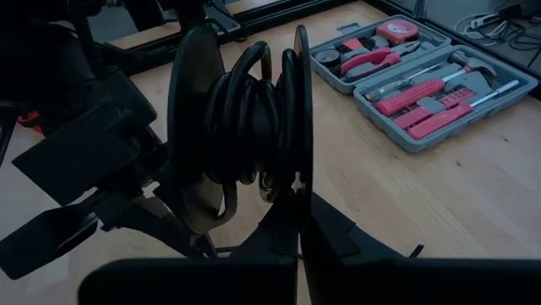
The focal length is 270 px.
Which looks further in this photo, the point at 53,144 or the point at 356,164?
the point at 356,164

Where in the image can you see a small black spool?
(245, 127)

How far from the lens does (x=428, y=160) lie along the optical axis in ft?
1.054

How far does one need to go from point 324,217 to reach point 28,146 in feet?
1.778

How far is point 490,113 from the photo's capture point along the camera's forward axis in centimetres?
34.3

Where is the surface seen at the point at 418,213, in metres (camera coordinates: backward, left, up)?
(-0.283, -0.150, -0.062)

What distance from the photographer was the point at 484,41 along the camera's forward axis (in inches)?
69.94

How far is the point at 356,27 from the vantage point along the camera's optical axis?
19.46 inches

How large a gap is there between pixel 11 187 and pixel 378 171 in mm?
495

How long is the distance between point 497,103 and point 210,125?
386 millimetres

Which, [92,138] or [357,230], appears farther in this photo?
[92,138]

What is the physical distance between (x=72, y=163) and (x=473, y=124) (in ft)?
1.366

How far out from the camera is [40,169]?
139 mm

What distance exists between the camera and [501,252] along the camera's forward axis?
250mm

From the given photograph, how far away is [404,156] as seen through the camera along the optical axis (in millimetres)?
330

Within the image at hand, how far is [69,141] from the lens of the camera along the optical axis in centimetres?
14.1

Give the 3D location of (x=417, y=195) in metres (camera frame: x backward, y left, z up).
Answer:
(-0.296, -0.156, -0.045)

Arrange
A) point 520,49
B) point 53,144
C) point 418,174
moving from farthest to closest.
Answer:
point 520,49 > point 418,174 > point 53,144
